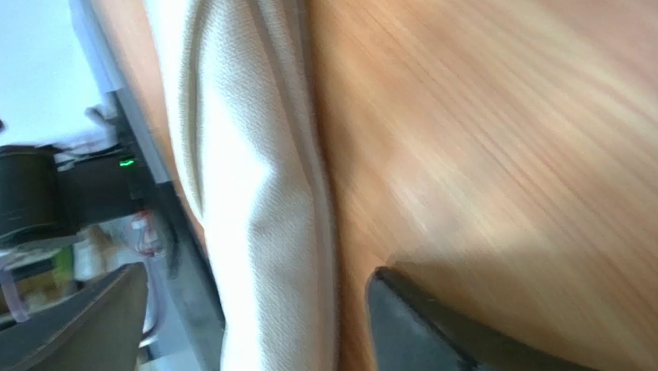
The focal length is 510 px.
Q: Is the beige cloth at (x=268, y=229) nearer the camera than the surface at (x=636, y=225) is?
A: No
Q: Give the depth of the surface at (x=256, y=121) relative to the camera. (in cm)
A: 15.2 centimetres
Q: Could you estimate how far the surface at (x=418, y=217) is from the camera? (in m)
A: 0.134 metres
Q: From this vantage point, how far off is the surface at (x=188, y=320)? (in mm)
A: 456 millimetres
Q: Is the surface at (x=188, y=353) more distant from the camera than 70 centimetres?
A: No
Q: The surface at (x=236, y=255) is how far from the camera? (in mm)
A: 167 millimetres
